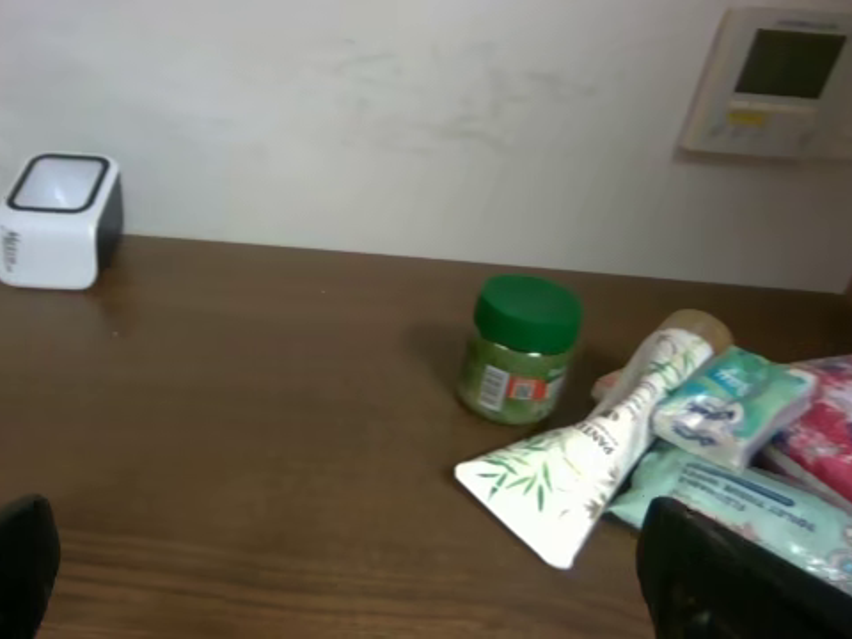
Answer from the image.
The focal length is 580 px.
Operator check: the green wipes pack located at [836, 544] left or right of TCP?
right
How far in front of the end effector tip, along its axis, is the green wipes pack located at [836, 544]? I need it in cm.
13.4
